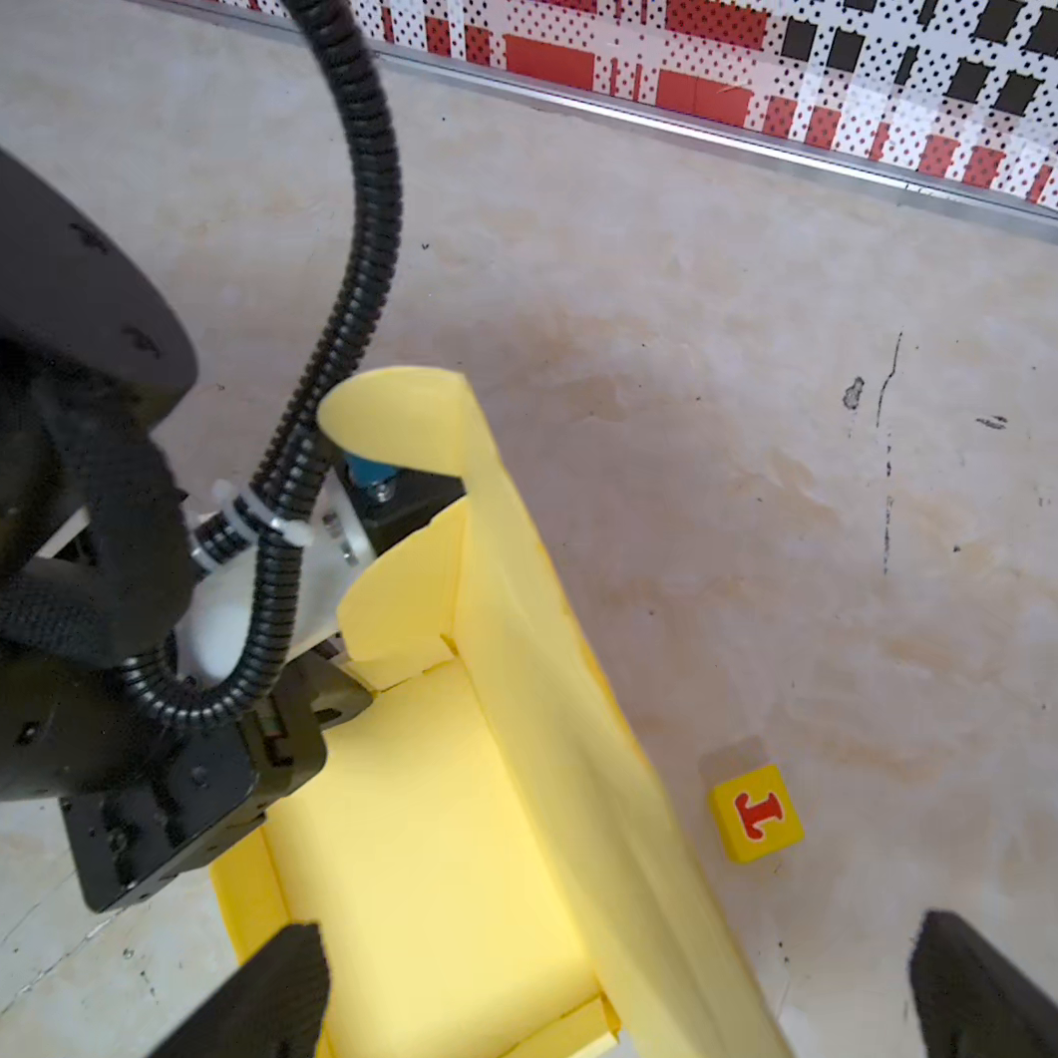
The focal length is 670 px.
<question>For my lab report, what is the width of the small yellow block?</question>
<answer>Somewhere near 1.2 inches.</answer>
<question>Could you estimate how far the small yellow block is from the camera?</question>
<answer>10.6 inches.</answer>
